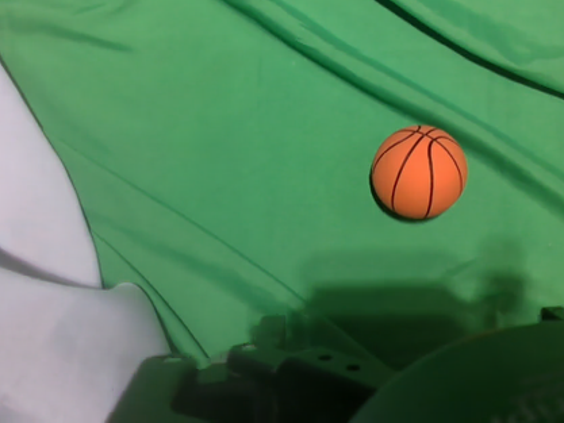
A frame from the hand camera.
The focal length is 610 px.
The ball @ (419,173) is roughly 59 millimeters across.
